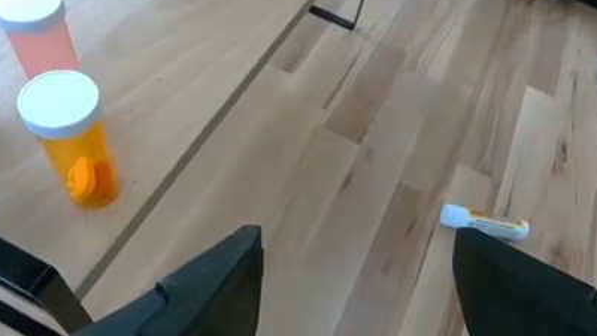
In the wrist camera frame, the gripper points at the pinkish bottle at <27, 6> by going up.
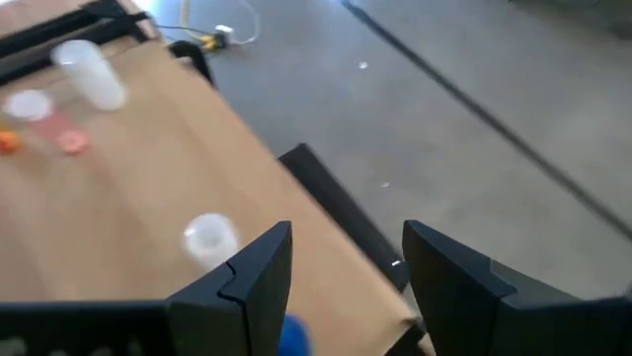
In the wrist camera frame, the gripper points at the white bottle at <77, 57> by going up.
